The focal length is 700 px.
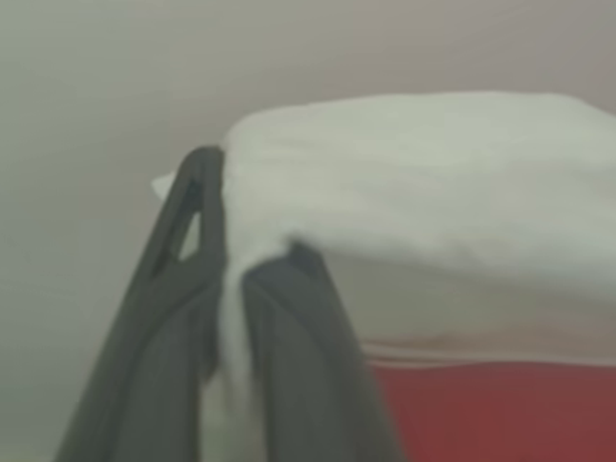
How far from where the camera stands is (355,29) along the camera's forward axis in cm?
25.8

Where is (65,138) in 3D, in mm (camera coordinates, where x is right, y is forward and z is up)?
(-98, 275, 37)

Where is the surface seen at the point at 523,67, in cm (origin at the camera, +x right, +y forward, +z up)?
(8.4, 27.4, 6.4)

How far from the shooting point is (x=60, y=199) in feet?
0.964

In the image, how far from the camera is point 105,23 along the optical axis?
0.810 feet

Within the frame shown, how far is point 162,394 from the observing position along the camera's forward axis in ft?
0.222

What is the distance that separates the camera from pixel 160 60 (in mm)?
258

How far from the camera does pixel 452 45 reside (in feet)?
0.870

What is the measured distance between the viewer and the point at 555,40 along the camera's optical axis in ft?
0.880

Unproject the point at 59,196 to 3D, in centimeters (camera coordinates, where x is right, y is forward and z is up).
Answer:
(-10.5, 29.3, 1.5)

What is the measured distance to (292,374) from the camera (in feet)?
0.237

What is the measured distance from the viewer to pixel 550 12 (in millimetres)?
260
